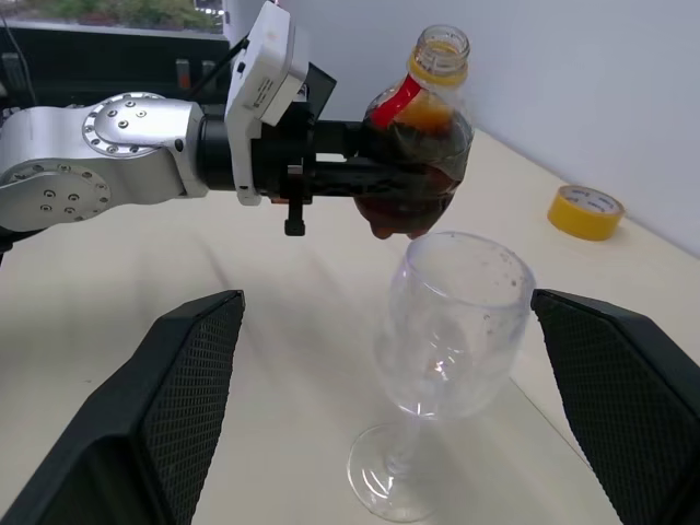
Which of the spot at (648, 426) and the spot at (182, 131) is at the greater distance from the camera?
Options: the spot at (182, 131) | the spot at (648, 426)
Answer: the spot at (182, 131)
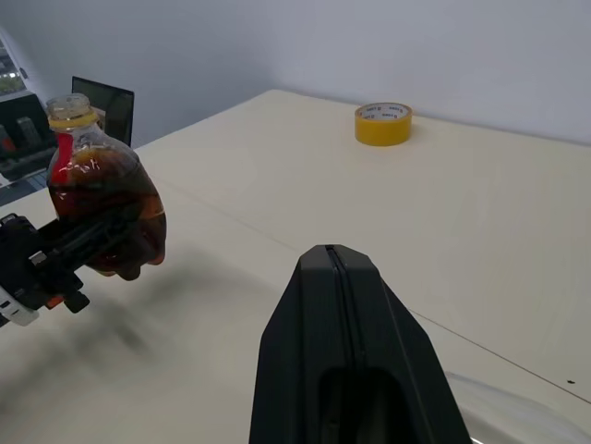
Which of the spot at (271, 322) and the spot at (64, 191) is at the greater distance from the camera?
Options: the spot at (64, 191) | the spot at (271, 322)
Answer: the spot at (64, 191)
